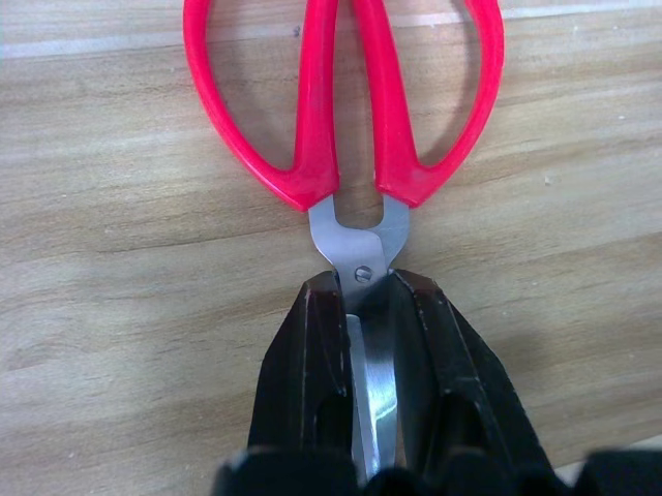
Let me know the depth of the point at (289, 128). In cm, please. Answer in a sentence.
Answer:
That's 11.0 cm.
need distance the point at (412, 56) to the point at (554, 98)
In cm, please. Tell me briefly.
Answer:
4.6 cm
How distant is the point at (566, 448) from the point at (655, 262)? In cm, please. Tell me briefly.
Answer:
6.2 cm or so.
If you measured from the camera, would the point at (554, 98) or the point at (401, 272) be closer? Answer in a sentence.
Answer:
It looks like the point at (401, 272) is nearer.
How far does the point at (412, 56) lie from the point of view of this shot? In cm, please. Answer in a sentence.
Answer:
That's 11.7 cm.
